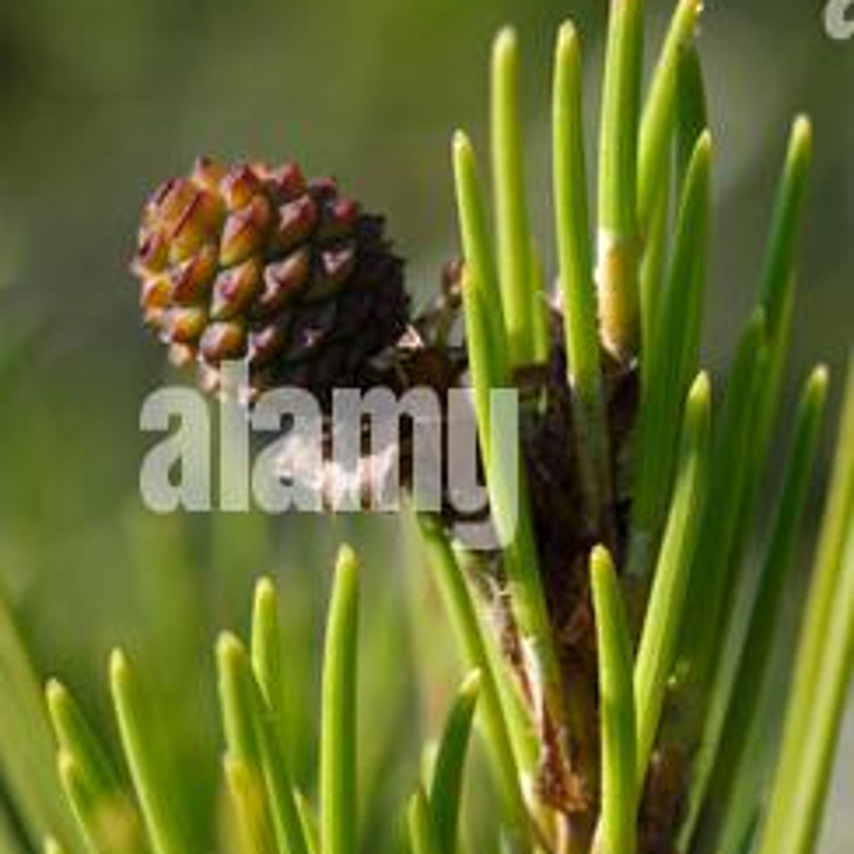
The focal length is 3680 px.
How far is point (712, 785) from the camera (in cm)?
29.4
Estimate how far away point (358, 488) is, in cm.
27.9
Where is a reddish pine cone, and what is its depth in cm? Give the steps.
Location: (271, 278)
Endpoints: (141, 225), (400, 334)
Size in the image = sqrt((400 - 141)^2 + (334 - 225)^2) = 281 px
Actual size: about 2.1 cm
Depth = focal length * actual size / size in the image = 3680 * 2.1 / 281 = 27.5 cm
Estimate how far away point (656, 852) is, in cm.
28.8
